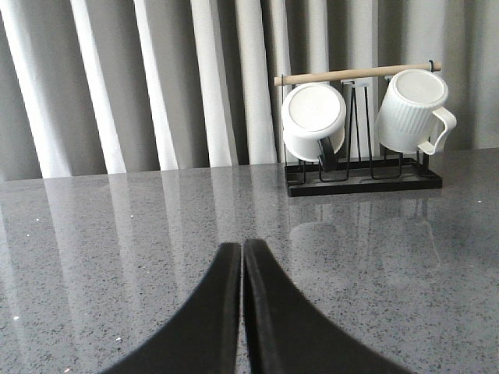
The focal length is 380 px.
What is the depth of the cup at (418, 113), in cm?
52.9
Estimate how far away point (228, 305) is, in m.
0.079
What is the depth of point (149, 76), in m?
0.750
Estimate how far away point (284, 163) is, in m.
0.776
